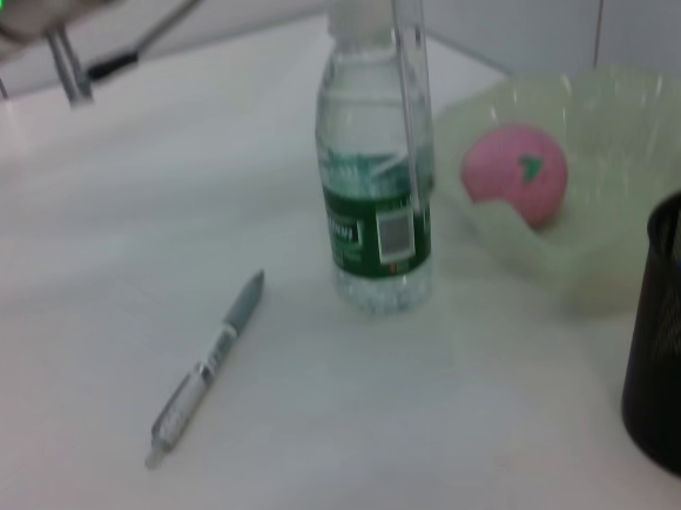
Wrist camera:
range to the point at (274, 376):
39.0 centimetres
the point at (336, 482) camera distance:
33.1 centimetres
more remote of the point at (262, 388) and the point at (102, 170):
the point at (102, 170)
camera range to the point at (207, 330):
42.7 centimetres
